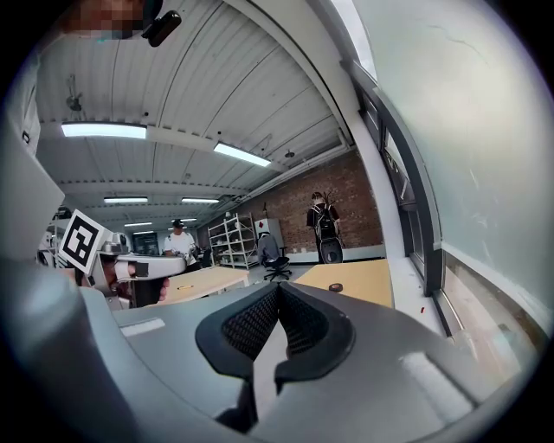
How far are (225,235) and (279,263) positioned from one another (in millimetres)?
3418

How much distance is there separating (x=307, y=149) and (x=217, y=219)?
15.750 feet

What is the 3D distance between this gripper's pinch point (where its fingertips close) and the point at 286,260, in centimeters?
295.9

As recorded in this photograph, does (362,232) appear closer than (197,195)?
Yes

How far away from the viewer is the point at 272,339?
1182mm

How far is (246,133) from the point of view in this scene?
2083 millimetres

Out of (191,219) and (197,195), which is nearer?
(197,195)

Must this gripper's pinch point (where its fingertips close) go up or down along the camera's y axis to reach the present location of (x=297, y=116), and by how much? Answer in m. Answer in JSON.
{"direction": "up", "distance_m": 1.796}

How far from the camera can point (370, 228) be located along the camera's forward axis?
2.519 meters

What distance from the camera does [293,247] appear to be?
3842 millimetres

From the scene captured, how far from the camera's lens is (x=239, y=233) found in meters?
4.478

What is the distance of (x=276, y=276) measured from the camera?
300.5cm

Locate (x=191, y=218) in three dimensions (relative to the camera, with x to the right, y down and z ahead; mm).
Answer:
(-4111, 24, 5525)

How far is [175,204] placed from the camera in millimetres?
4363

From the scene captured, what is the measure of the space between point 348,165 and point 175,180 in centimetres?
441.4

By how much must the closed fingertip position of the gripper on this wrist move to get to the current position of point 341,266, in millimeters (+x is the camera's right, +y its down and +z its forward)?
(508, 337, 836)

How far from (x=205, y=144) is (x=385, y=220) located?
3.021 meters

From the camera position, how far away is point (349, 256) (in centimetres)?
283.6

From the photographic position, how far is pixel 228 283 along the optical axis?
3.742 feet

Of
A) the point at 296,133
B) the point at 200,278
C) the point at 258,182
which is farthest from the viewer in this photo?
the point at 258,182

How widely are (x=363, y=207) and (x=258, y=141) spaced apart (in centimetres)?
264.0

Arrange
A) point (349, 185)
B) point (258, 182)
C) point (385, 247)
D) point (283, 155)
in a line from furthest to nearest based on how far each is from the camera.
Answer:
1. point (258, 182)
2. point (283, 155)
3. point (349, 185)
4. point (385, 247)

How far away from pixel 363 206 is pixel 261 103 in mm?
2754

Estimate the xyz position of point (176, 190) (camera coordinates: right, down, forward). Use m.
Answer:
(-3.018, -0.804, 3.234)

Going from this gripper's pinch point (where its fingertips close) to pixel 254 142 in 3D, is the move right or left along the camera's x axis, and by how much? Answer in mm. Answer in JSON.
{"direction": "left", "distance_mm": 467}

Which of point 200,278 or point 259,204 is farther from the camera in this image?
point 259,204

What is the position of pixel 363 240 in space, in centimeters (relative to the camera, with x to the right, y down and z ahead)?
(192.5, 49.9, 261.0)
